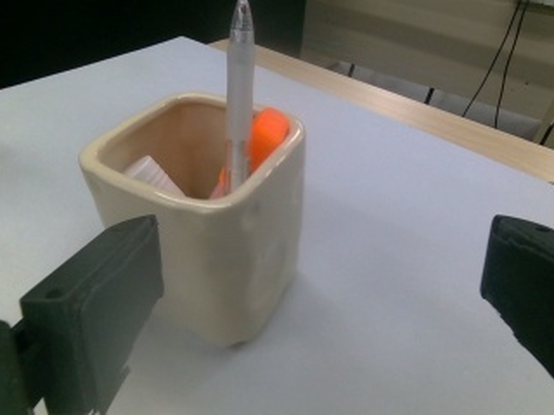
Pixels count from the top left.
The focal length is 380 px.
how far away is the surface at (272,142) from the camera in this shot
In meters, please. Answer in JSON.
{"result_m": 0.165}
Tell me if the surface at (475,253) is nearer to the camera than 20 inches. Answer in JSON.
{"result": true}
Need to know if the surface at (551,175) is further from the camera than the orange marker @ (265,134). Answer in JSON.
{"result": true}
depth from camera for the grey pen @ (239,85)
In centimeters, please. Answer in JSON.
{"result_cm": 15.3}
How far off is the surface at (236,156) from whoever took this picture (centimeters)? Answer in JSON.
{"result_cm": 16.4}
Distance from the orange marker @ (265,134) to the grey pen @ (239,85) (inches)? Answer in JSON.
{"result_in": 0.9}
